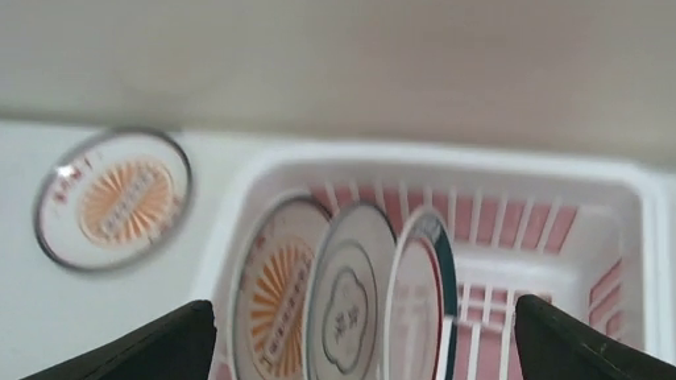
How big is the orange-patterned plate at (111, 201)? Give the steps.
True size ≈ 17.8 cm
Opposite edges: (38, 242), (186, 158)
Size in pixels = √((186 − 38)² + (242 − 158)²) = 170 px
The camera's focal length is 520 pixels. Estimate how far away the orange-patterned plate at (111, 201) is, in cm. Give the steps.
Depth = focal length × true size ÷ size in pixels = 520 × 17.8 ÷ 170 = 54.4 cm
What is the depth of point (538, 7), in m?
0.385
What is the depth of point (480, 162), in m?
0.378
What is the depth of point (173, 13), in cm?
44.9
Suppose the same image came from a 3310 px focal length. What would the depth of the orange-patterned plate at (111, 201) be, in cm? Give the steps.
Depth = focal length × true size ÷ size in pixels = 3310 × 17.8 ÷ 170 = 346.6 cm
